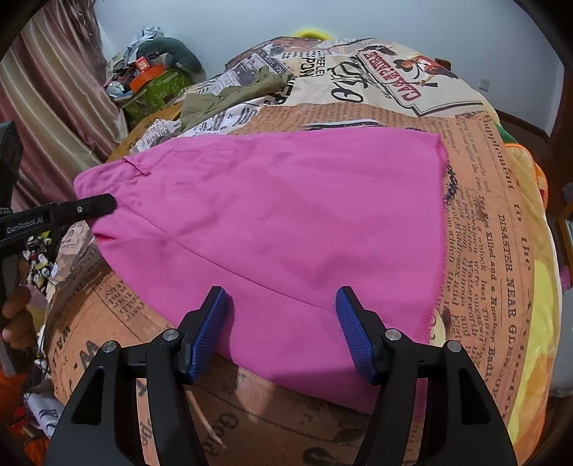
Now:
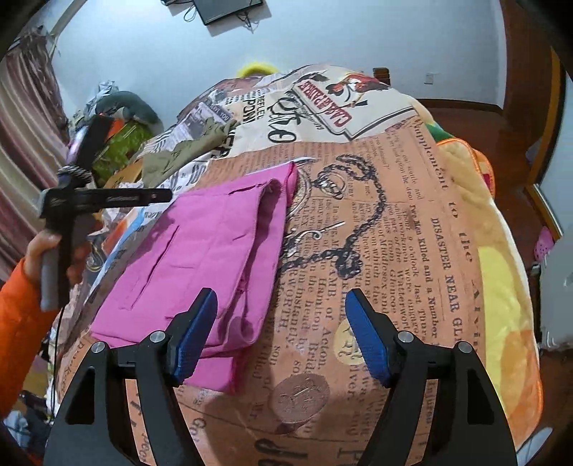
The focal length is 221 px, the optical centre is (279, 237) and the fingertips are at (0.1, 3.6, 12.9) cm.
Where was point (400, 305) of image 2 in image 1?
[468, 299]
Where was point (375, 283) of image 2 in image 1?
[449, 267]
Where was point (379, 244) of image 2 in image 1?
[454, 226]
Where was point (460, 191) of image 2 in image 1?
[523, 197]
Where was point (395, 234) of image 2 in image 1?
[467, 221]
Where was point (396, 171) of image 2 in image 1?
[466, 158]
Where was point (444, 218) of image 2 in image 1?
[509, 219]
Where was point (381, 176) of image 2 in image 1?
[452, 159]
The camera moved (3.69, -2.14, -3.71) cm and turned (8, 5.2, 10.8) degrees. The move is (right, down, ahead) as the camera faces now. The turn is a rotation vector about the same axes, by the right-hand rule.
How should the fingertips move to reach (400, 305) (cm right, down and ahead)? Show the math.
In image 1: (468, 299)
Lens distortion: too large to triangulate
Depth by eye ~ 16.1 cm
Right of the camera ~ 10.2 cm
Down from the camera ~ 5.7 cm
From the fingertips = (right, down, depth) - fingertips = (10.2, 5.7, 16.1) - (0.1, 3.6, 12.9) = (10.1, 2.1, 3.2) cm
Between the fingers? no
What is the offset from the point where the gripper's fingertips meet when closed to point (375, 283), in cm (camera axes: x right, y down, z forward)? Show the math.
In image 1: (449, 267)
Lens distortion: too large to triangulate
Depth by eye ~ 17.2 cm
Right of the camera ~ 8.1 cm
Down from the camera ~ 3.8 cm
From the fingertips = (right, down, depth) - fingertips = (8.1, 3.8, 17.2) - (0.1, 3.6, 12.9) = (8.0, 0.2, 4.3) cm
Between the fingers? no
